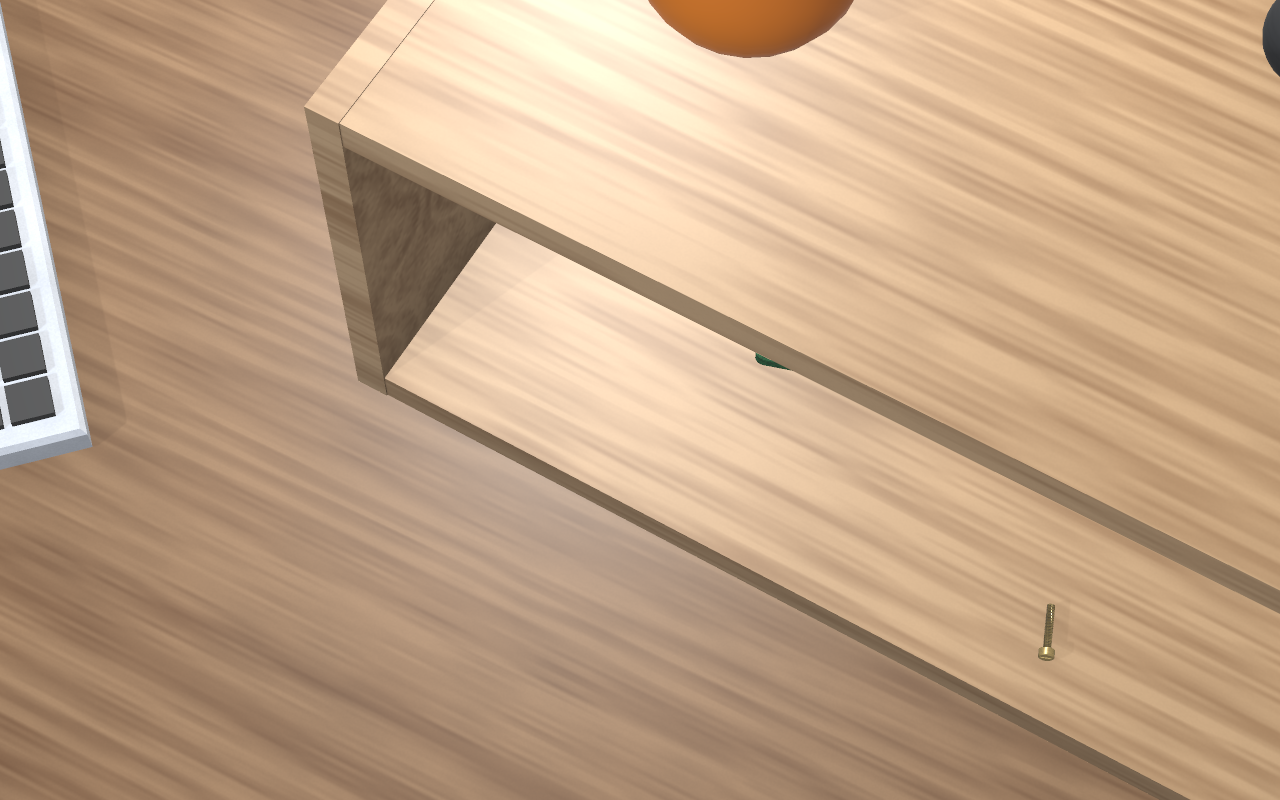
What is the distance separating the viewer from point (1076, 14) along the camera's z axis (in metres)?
0.78

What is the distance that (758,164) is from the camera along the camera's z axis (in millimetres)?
749

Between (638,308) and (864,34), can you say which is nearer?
(864,34)

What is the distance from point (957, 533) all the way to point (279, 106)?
1.064ft

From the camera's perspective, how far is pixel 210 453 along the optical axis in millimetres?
898

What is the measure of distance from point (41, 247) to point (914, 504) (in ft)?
1.13

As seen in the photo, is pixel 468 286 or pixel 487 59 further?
pixel 468 286

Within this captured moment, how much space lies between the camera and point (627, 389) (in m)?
0.90

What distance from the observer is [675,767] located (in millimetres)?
841

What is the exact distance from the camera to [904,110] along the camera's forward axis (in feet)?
2.49

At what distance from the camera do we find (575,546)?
0.88m

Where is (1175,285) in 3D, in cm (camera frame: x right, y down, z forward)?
(16.1, -3.4, 72.9)

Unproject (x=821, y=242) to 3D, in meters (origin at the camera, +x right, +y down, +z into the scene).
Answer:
(0.055, -0.048, 0.735)

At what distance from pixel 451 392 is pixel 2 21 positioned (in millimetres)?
256

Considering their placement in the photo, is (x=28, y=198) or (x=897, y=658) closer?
(x=897, y=658)

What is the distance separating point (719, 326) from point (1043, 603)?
0.648ft

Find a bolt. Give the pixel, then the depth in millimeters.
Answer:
[1047,642], 846 millimeters

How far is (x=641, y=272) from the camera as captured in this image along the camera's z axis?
73.0 centimetres
